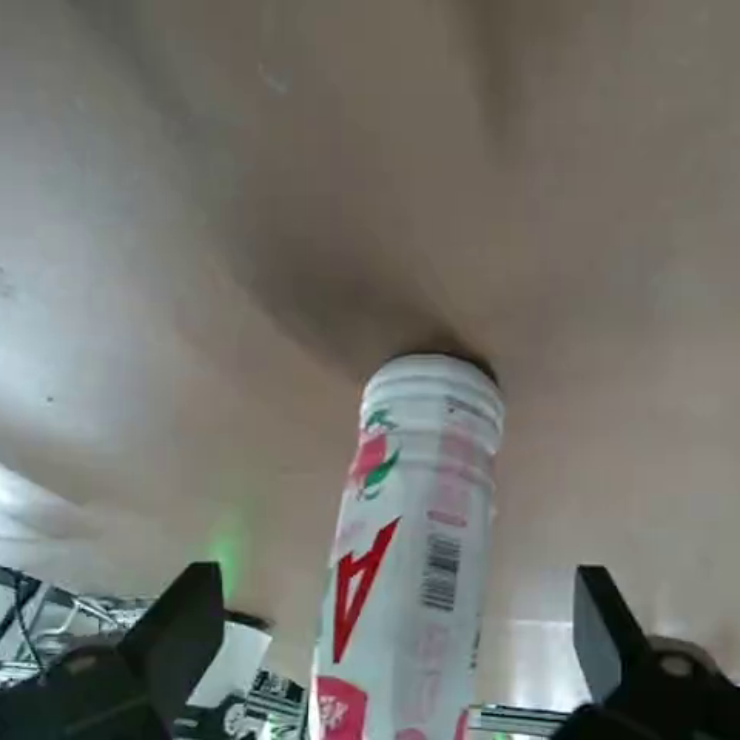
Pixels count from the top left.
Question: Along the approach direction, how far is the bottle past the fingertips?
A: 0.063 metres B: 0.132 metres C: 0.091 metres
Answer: A: 0.063 metres

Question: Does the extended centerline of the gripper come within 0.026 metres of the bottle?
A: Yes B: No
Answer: A: Yes

